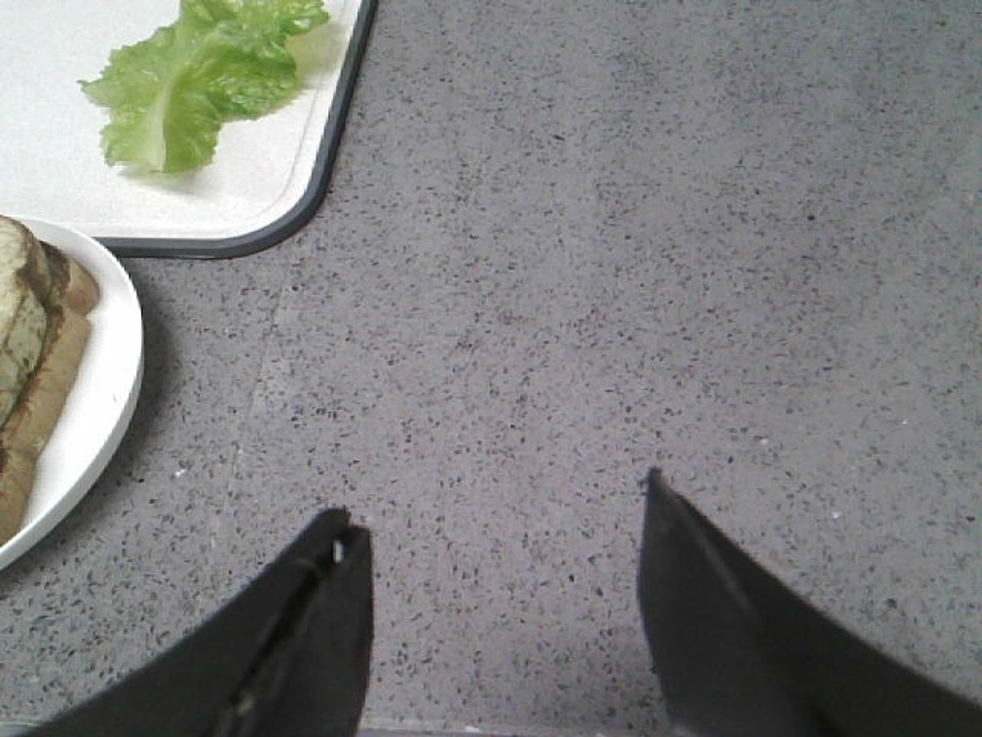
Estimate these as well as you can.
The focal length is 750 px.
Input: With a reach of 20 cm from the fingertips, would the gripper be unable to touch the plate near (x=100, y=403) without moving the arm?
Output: yes
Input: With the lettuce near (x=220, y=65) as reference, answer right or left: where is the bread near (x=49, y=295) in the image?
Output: left
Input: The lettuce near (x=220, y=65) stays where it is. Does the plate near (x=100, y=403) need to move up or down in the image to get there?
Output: up
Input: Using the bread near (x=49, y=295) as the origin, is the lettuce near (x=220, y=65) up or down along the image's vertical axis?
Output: up
